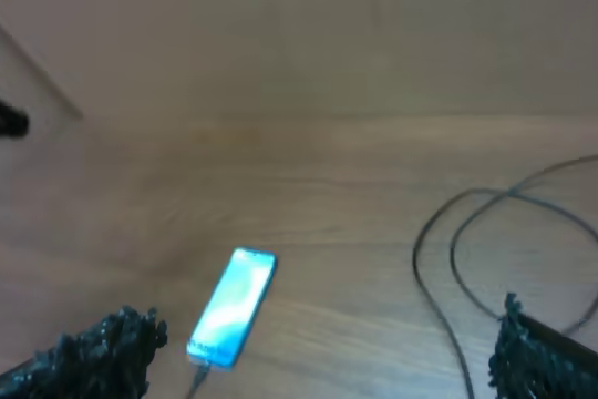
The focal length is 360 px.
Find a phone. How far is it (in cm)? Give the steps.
Position in the image: (222, 331)
Edge pixels: (206, 365), (257, 251)
Size in pixels = √((257 − 206)² + (365 − 251)²) = 125 px
Physical size ≈ 16.5 cm
Distance from the camera = focal length × physical size ÷ size in pixels = 360 × 16.5 ÷ 125 = 47.5 cm
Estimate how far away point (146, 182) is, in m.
0.73
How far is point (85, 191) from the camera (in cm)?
76.1
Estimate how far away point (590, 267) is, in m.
0.41
